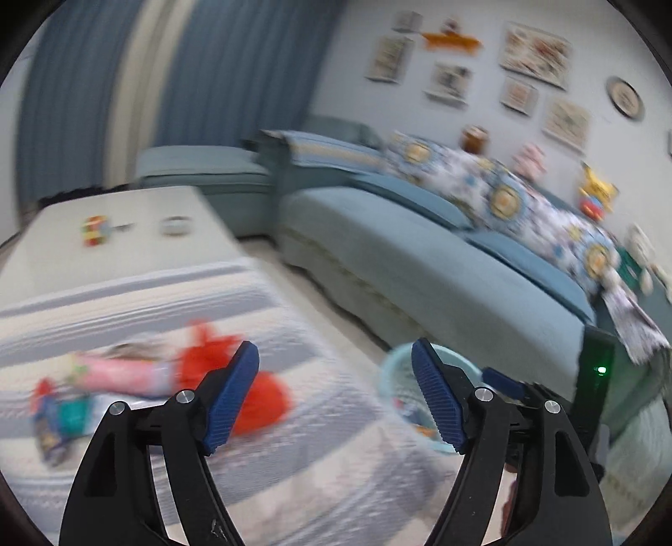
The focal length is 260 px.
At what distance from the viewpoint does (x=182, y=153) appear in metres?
1.314

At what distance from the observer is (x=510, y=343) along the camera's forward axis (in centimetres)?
61.1

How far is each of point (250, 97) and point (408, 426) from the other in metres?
2.479

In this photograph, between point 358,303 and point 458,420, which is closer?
point 458,420

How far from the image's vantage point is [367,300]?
0.982 m

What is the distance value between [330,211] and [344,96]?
1.650m

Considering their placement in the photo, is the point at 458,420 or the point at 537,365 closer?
the point at 458,420

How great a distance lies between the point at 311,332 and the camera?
399 mm

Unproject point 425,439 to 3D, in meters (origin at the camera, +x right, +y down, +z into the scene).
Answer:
(0.114, 0.206, 0.270)

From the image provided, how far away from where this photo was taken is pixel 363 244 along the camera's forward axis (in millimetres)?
940

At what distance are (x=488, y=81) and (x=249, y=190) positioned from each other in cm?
167.6

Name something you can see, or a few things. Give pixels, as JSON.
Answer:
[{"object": "light blue mesh waste basket", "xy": [403, 374]}, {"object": "blue packet", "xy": [54, 426]}, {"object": "crumpled red plastic bag", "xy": [256, 391]}, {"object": "pink wrapper", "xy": [122, 376]}]

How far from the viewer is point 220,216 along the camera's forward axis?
47.90 inches

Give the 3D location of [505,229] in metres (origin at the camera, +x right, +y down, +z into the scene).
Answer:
(0.808, -0.233, 1.026)

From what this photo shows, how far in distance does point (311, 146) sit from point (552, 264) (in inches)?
50.17

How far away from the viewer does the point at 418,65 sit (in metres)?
1.383

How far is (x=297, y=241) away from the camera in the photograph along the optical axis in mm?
1224

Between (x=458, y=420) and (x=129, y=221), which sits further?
(x=129, y=221)
